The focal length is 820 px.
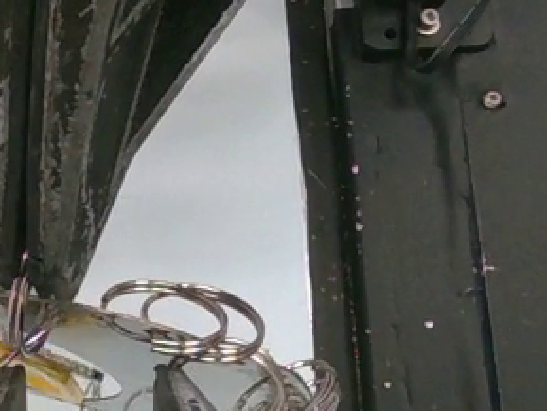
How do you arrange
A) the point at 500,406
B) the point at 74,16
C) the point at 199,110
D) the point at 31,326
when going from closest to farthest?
the point at 74,16 → the point at 31,326 → the point at 500,406 → the point at 199,110

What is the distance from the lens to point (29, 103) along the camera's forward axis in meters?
0.111

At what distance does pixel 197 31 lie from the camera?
0.148 m

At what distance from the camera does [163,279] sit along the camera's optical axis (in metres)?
0.428

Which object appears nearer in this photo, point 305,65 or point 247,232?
point 247,232

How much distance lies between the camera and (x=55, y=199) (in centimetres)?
11.3

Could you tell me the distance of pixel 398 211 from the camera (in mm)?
451

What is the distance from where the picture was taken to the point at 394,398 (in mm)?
416

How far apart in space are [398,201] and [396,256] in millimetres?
30

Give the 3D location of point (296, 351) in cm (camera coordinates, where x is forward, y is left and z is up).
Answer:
(42.4, -1.0, -7.5)

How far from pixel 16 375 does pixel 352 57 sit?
378 mm

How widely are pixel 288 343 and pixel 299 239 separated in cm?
5.7

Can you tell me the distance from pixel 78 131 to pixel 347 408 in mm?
332

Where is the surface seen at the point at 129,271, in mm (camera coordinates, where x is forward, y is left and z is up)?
(428, 77, -35)

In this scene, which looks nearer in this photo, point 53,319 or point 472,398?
point 53,319

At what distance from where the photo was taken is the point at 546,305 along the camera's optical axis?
439mm

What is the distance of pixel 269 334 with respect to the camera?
16.73 inches
